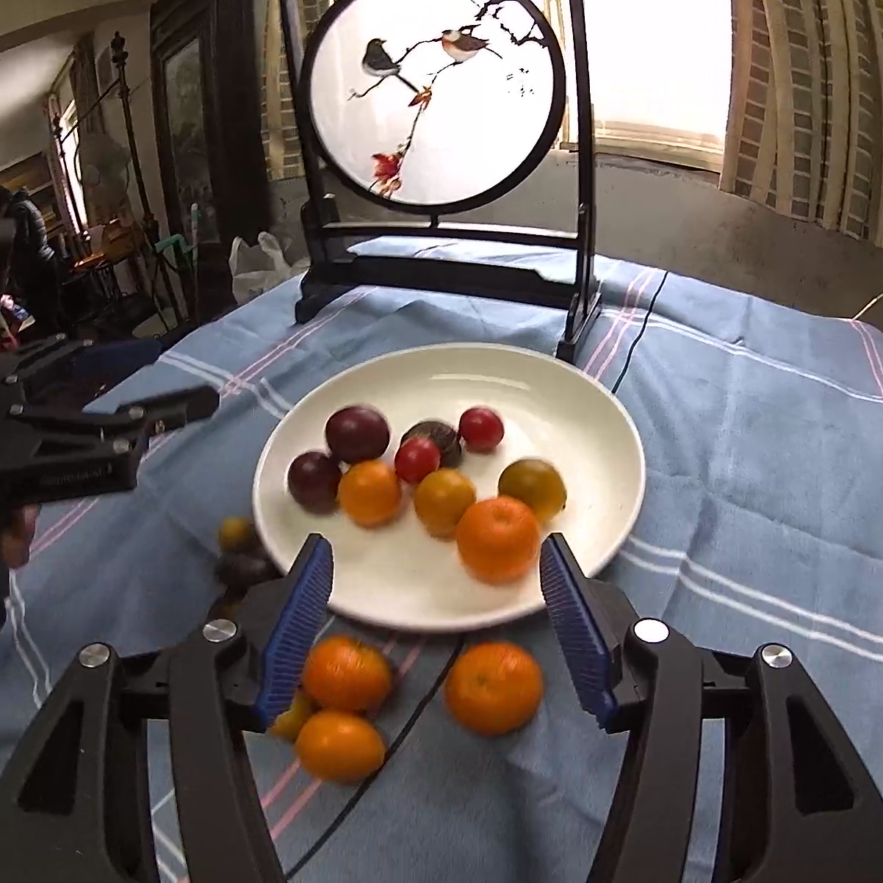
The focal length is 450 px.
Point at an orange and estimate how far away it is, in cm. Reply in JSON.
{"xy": [494, 688], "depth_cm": 16.8}
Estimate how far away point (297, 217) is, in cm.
149.8
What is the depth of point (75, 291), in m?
2.570
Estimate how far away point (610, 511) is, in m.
0.254
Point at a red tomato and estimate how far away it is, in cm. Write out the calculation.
Position in the image: (416, 460)
Opposite edges: (396, 473), (435, 444)
Span in pixels = √((435 − 396)² + (473 − 444)²) = 49 px
Real span ≈ 3.0 cm
Depth = focal length × real span ÷ span in pixels = 450 × 3.0 ÷ 49 = 27.6 cm
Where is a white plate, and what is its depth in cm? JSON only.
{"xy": [404, 579], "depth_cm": 24.6}
